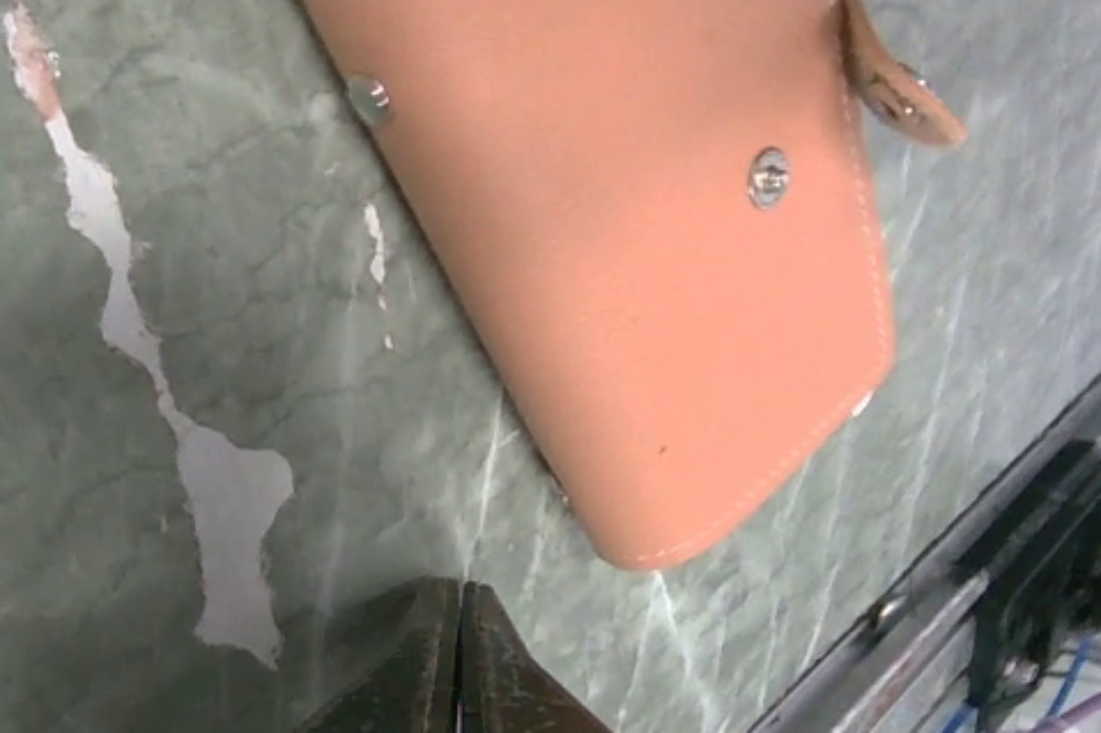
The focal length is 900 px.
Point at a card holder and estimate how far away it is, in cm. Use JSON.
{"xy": [612, 118], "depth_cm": 11.6}
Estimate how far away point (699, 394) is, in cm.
14.3
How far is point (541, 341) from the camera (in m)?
0.128
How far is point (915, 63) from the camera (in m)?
0.210
